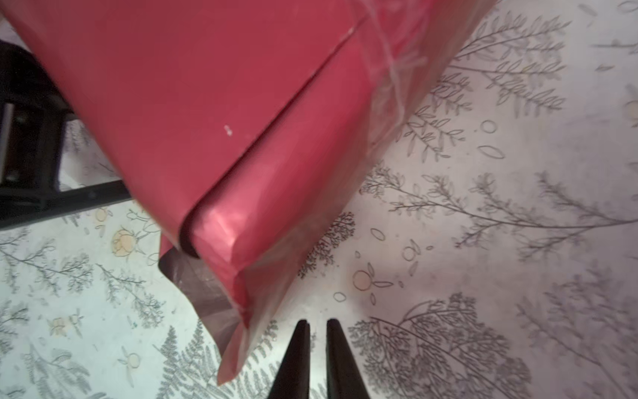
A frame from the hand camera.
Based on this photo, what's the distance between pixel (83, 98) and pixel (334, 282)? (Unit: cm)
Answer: 11.4 centimetres
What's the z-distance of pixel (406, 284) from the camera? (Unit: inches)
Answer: 4.8 inches
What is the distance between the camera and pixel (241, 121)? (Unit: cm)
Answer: 5.5 centimetres
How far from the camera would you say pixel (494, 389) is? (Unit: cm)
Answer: 11.1 centimetres
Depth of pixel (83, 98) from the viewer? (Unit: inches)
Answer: 2.5 inches
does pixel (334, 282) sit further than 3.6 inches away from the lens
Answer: yes
